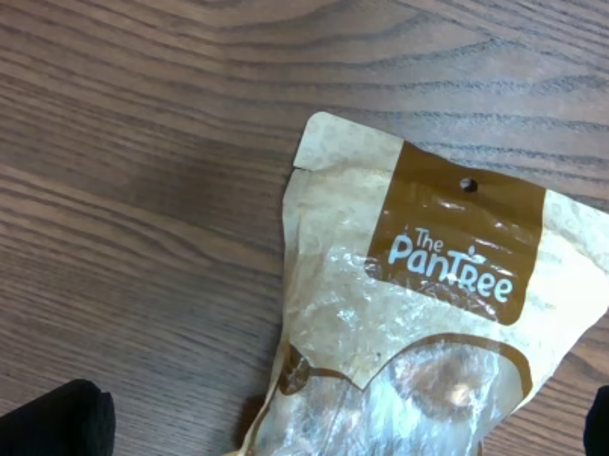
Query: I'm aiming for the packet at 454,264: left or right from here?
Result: right
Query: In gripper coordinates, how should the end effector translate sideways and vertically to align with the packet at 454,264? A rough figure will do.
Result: right 2 in, down 1 in
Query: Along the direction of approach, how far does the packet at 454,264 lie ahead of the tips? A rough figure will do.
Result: 4 in
